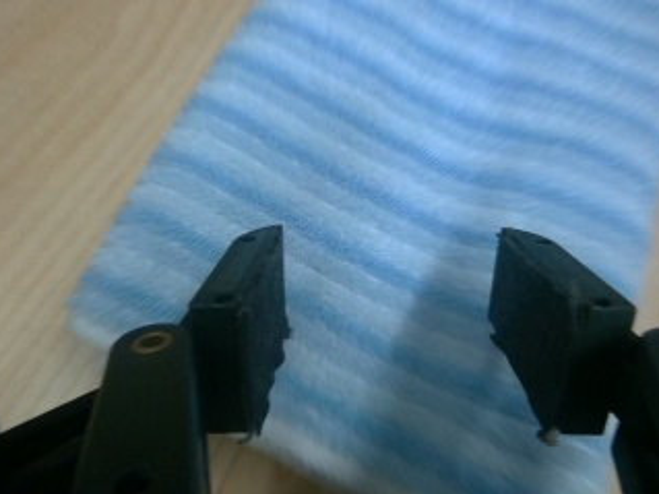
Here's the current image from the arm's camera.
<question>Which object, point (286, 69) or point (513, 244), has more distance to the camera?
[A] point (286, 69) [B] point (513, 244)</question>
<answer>A</answer>
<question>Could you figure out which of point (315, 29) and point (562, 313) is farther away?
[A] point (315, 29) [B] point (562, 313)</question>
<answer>A</answer>
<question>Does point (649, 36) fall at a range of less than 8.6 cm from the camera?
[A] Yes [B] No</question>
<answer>B</answer>
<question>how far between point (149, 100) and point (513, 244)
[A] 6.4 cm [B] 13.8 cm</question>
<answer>B</answer>
